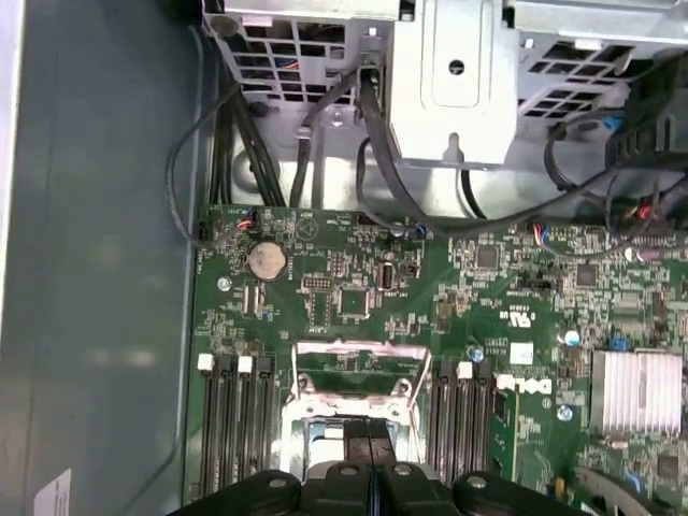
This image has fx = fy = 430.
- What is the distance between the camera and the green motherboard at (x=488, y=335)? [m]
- That's 0.240 meters.
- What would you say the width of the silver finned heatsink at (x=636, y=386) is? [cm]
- Around 4.7 centimeters across.
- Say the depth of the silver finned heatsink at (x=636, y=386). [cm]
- Its depth is about 23.0 centimeters.
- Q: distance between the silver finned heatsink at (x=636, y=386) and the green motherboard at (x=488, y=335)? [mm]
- About 83 millimeters, straight-line.
